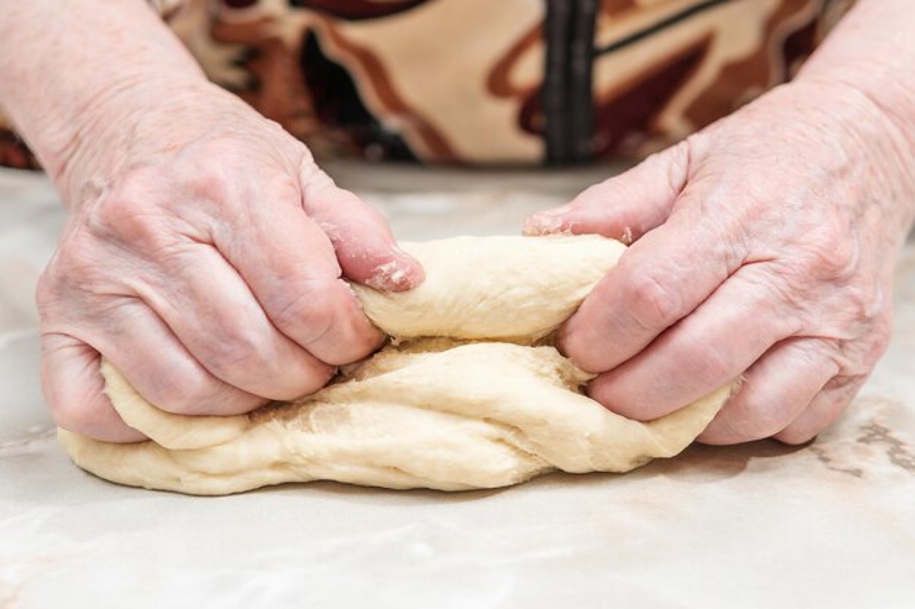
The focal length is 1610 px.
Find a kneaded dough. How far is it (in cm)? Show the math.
Position in the image: (421, 389)
Opposite edges: (82, 465), (725, 389)
Apparent span = sqrt((725 - 82)^2 + (465 - 389)^2) = 647 px
Physical span: about 18.5 cm
Distance from the camera = focal length * physical span / apparent span = 1610 * 18.5 / 647 = 46.0 cm
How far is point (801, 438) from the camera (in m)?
0.480
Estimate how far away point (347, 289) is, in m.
0.450
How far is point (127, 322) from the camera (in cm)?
45.3
